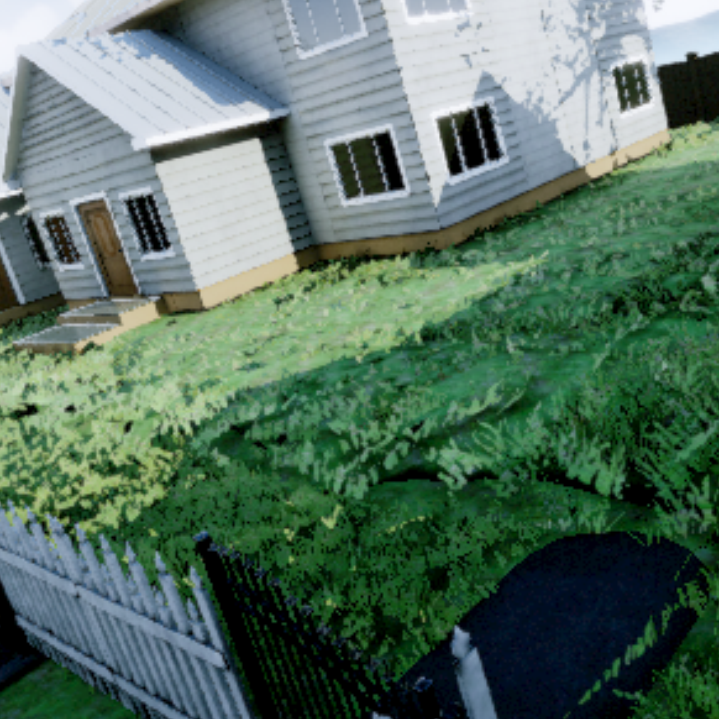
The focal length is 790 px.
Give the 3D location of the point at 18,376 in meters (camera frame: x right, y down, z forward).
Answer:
(-6.05, 0.22, 15.41)

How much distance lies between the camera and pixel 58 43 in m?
16.7

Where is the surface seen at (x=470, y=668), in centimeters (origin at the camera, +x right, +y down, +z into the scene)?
(37, 97, 260)

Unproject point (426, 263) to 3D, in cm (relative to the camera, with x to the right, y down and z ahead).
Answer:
(124, -177, 1403)

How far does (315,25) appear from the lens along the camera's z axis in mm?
14887

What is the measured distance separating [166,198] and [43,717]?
37.1ft

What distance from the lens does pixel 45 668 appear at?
595 cm

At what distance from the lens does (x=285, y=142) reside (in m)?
16.8

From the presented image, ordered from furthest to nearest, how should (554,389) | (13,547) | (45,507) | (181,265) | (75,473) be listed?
(181,265) → (75,473) → (45,507) → (554,389) → (13,547)

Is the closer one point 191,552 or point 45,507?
point 191,552

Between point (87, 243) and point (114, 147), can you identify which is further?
point (87, 243)

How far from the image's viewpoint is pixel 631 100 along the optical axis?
1935 cm

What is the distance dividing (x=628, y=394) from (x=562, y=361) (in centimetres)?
117

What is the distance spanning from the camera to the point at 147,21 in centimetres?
1856

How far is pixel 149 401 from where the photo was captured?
440 inches

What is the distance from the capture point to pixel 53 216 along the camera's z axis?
746 inches

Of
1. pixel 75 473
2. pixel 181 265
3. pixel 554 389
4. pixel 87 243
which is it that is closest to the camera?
pixel 554 389

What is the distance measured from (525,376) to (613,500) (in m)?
2.31

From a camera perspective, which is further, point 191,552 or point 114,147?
point 114,147

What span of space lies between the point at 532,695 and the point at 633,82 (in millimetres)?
18937

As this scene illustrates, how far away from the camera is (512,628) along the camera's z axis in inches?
177

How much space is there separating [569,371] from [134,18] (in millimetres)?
14906

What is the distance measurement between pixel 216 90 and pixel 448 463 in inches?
474
